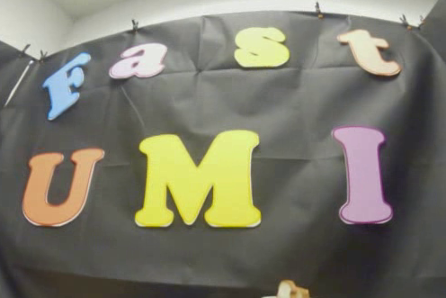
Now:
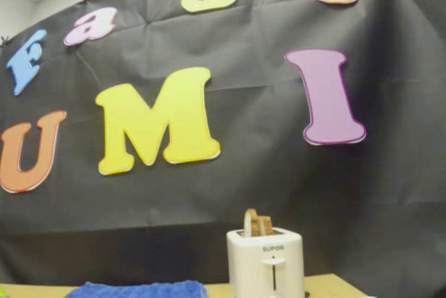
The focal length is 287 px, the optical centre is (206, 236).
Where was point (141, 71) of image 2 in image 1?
[189, 124]
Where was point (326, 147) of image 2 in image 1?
[357, 225]
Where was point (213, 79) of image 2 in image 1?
[261, 146]
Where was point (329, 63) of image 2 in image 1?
[370, 143]
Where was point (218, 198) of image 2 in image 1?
[253, 265]
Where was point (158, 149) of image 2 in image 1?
[200, 210]
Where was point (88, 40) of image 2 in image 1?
[135, 76]
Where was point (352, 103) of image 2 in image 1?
[384, 184]
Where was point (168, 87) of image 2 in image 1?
[216, 147]
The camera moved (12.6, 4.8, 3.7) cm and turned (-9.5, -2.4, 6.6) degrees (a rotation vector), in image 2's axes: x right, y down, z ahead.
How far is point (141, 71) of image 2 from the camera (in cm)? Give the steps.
Same point in image 1: (189, 124)
Lens distortion: too large to triangulate
Estimated depth: about 73.2 cm
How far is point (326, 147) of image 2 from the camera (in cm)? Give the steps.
Same point in image 1: (357, 225)
Lens distortion: too large to triangulate
Estimated depth: about 60.2 cm
